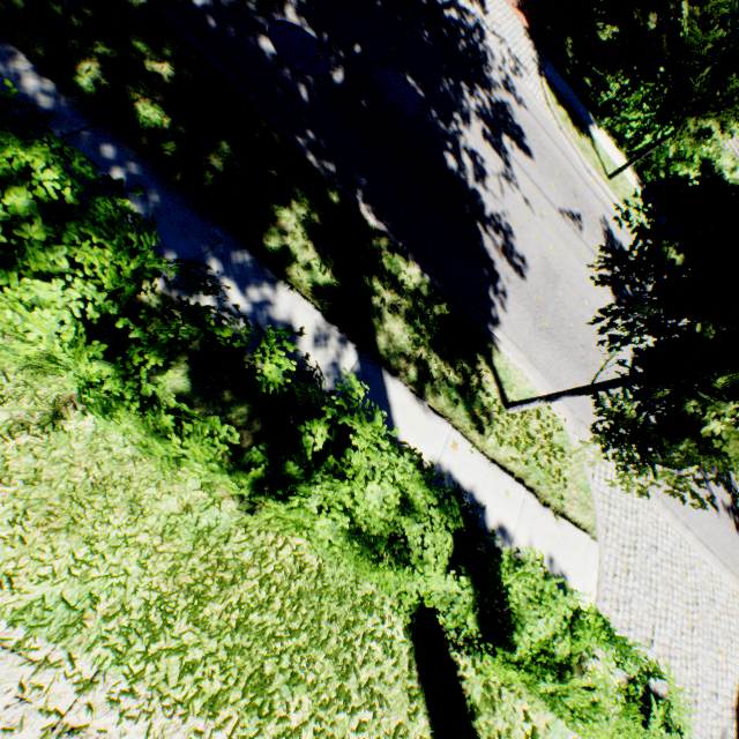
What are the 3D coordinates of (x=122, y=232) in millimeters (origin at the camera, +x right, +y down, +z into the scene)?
(-1776, -986, 2662)

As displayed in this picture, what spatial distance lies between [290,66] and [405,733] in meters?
9.41

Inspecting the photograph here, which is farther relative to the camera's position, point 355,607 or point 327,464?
point 355,607

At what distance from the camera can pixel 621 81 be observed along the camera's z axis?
14594 millimetres

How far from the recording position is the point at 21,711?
8.85ft

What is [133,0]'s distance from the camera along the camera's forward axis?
4.88m

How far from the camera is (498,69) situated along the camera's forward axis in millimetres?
10383

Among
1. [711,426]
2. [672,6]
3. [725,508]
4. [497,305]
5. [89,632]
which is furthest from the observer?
[672,6]

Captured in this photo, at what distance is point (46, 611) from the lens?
287 cm

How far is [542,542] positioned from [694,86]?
38.3ft

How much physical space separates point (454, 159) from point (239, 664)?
29.5 ft

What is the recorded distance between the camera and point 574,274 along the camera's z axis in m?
9.10

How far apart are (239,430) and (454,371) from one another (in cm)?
337

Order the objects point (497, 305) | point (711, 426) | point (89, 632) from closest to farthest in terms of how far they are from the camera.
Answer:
point (89, 632) → point (711, 426) → point (497, 305)

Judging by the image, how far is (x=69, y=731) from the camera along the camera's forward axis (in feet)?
9.14

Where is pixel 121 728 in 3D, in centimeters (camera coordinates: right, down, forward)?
(-196, 284, 293)

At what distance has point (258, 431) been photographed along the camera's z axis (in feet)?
13.6

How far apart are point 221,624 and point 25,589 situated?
1.56m

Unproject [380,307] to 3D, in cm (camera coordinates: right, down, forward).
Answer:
(16, -91, 543)

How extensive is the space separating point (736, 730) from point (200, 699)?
9918 mm

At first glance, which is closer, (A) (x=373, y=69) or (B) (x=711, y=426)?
(B) (x=711, y=426)

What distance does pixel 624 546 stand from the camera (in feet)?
22.3

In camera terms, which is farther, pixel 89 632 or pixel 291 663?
pixel 291 663
